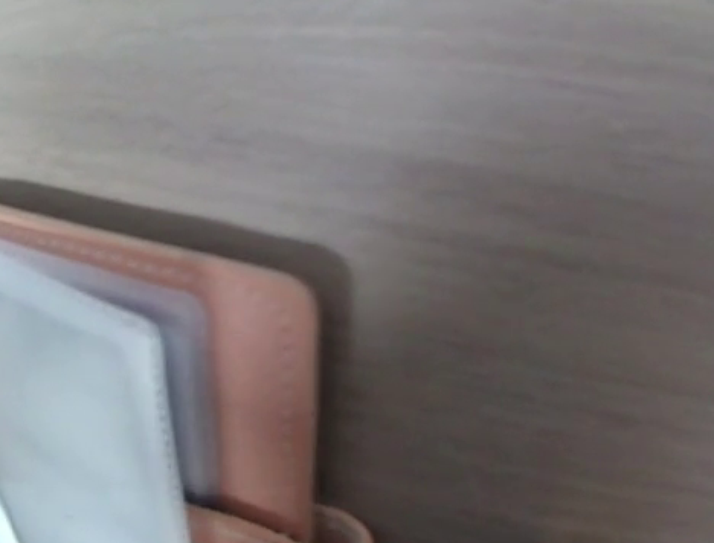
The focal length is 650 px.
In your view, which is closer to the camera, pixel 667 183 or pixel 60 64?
pixel 667 183

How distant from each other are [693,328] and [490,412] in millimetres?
28

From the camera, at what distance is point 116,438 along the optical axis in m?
0.093

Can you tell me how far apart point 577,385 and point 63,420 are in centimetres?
8.1

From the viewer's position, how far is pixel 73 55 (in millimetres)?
80

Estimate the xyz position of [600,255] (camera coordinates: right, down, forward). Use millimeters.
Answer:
(26, -2, 66)

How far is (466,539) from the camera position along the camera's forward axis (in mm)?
90

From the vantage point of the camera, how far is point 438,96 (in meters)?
0.066

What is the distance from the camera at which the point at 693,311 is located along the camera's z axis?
6.5 centimetres

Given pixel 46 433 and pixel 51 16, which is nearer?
pixel 51 16

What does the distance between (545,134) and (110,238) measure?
59 millimetres

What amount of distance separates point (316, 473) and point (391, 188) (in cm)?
4.6

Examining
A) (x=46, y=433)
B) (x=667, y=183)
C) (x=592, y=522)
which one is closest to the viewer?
(x=667, y=183)

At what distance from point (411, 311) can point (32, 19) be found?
7.0 centimetres

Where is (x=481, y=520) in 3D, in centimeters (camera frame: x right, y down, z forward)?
(1.7, 3.6, 8.7)

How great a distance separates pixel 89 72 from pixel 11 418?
0.217 ft

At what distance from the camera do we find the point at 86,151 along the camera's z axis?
0.280 feet

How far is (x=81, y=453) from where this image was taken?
0.099m

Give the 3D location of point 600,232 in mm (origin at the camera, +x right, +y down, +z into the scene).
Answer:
(26, -4, 65)

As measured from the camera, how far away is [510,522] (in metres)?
0.086

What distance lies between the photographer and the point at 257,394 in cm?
8.5

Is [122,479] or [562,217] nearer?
[562,217]

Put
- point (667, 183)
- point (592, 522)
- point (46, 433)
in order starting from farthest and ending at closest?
point (46, 433) > point (592, 522) > point (667, 183)
